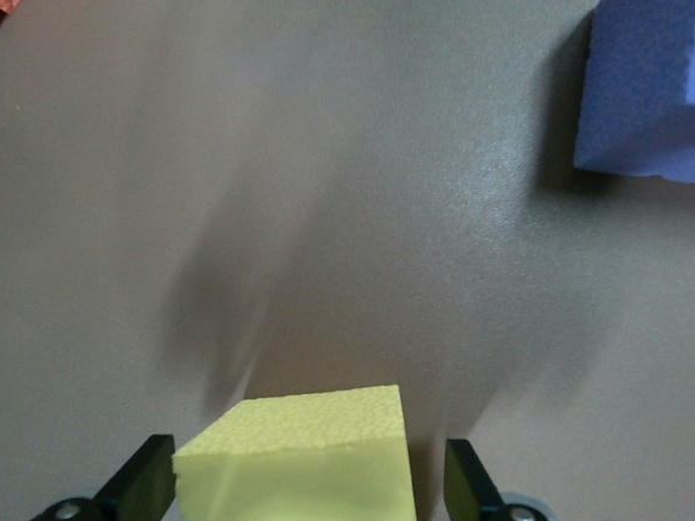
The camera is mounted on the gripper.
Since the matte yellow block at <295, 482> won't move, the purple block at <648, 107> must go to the left in the image to meet it.
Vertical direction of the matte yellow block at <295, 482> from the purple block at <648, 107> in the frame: down
